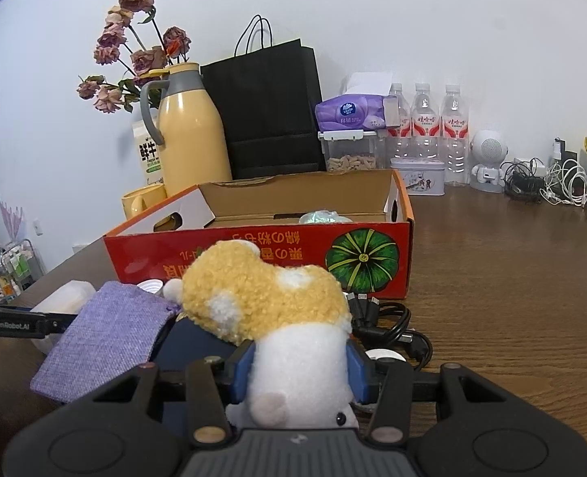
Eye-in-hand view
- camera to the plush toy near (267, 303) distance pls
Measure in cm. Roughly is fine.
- The depth of the plush toy near (267, 303) is 14 centimetres.
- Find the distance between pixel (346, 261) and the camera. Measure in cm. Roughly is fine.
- The range from the camera to pixel (346, 261) is 24 centimetres.
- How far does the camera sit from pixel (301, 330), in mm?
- The distance between the lens and pixel (301, 330) is 124 millimetres.
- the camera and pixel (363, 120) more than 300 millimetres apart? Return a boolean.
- true
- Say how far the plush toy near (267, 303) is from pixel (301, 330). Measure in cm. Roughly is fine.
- distance from the plush toy near (267, 303) to pixel (301, 330) is roughly 2 centimetres
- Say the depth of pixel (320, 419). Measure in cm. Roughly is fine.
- From the lens, pixel (320, 419) is about 10 centimetres away.
